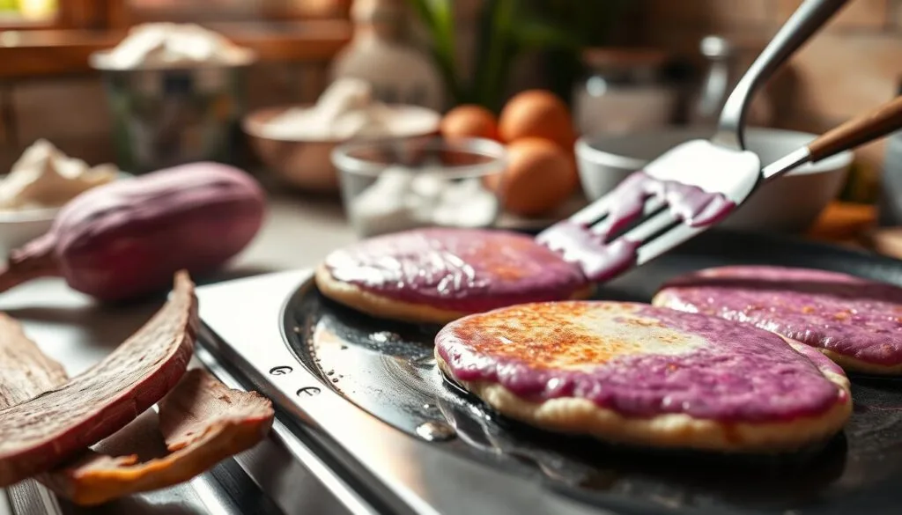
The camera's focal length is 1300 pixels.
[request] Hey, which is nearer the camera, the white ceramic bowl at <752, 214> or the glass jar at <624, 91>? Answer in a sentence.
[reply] The nearer to the camera, of the white ceramic bowl at <752, 214> and the glass jar at <624, 91>, is the white ceramic bowl.
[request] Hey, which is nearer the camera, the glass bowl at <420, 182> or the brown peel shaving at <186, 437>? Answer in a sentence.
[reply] The nearer to the camera, of the glass bowl at <420, 182> and the brown peel shaving at <186, 437>, is the brown peel shaving.
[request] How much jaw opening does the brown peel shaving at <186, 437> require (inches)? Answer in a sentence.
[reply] The width of the brown peel shaving at <186, 437> is 1 in.
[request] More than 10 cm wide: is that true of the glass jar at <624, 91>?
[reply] No.
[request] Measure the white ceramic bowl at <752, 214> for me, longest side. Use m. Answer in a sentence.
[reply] End to end, the white ceramic bowl at <752, 214> spans about 0.13 m.
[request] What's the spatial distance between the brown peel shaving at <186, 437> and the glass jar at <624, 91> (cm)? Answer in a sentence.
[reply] The straight-line distance between the brown peel shaving at <186, 437> and the glass jar at <624, 91> is 50 cm.
